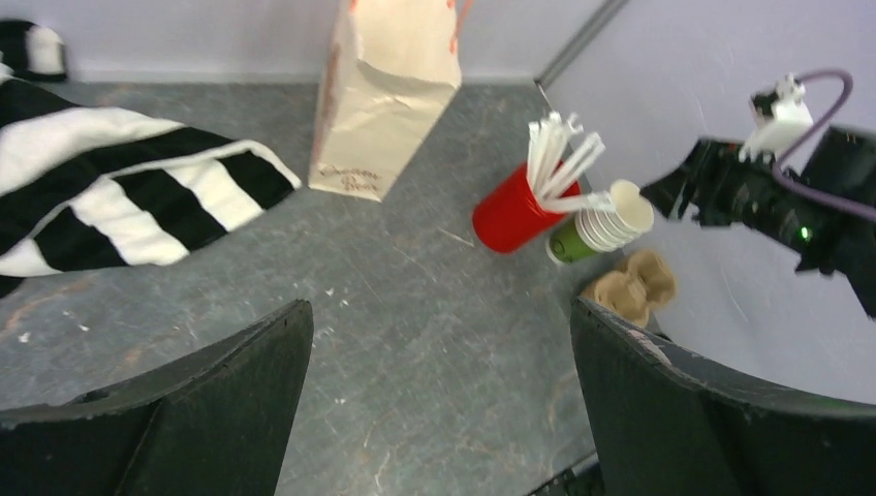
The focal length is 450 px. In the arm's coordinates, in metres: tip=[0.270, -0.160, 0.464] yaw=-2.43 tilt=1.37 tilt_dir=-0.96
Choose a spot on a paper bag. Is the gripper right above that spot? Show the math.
Paper bag: at (390, 76)
Going straight down, the gripper lands at: (275, 424)
Offset right in the picture ≈ 0.037 m
Offset up in the picture ≈ 0.318 m
Picture right, in the arm's axes = (cos(yaw), sin(yaw)) = (cos(-2.43), sin(-2.43)) = (-0.757, -0.653)
Picture up, in the arm's axes = (-sin(yaw), cos(yaw)) = (0.653, -0.757)
Move = offset right × picture right + offset up × picture up = 0.037 × (-0.757, -0.653) + 0.318 × (0.653, -0.757) = (0.180, -0.265) m
Goal = tip + move = (0.270, -0.160) + (0.180, -0.265) = (0.450, -0.425) m
Length of the move = √(0.180² + (-0.265)²) = 0.320 m
Lined up (within 0.02 m)? 0.320 ≥ 0.02, so no
